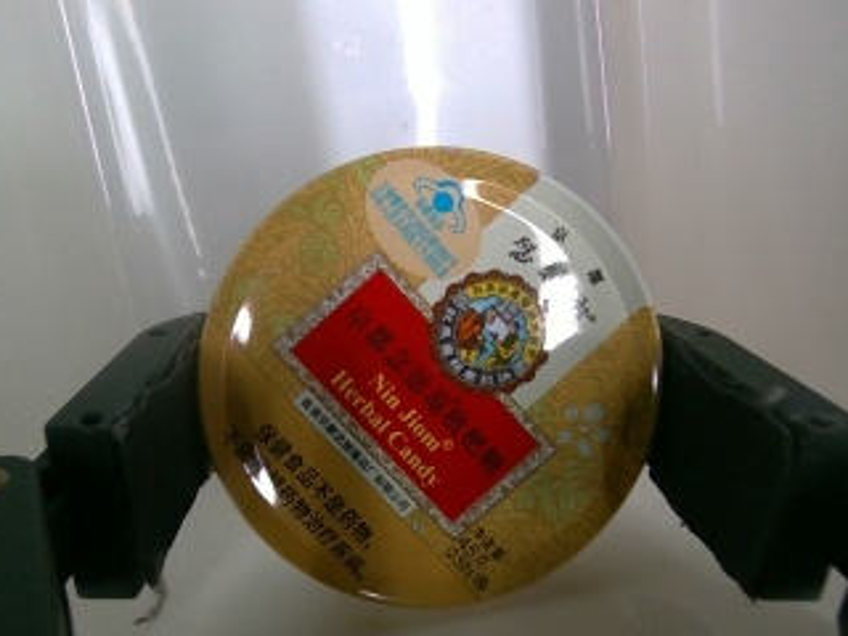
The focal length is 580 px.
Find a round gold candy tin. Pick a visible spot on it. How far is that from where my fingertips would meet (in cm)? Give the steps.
Where the fingertips would meet: at (420, 351), depth: about 11.2 cm
Round gold candy tin: at (433, 348), depth: about 8.0 cm
Ahead = object depth - fingertip depth = 8.0 - 11.2 = -3.2 cm
Right of the fingertips: about -0.1 cm
Down from the fingertips: about -0.2 cm
Total distance = sqrt(ahead^2 + right^2 + down^2) = sqrt((-3.2)^2 + (-0.1)^2 + (-0.2)^2) = 3.2 cm
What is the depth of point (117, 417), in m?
0.065
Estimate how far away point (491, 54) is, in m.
0.167
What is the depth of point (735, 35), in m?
0.174
